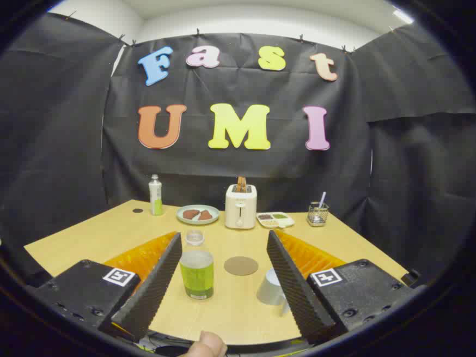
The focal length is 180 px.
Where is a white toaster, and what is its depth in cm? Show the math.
Position in the image: (240, 206)
Edges: (225, 206), (256, 207)
Apparent size = sqrt((256 - 225)^2 + (207 - 206)^2) = 31 px
Real size: about 11.8 cm
Distance = focal length * real size / apparent size = 180 * 11.8 / 31 = 68.5 cm
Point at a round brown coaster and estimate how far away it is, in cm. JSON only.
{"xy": [241, 265], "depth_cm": 40.9}
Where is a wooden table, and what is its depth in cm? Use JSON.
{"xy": [87, 240], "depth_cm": 39.4}
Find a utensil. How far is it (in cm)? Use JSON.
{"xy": [317, 213], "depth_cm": 65.4}
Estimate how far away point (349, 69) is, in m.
0.828
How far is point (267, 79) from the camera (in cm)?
94.1
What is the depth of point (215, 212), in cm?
79.9
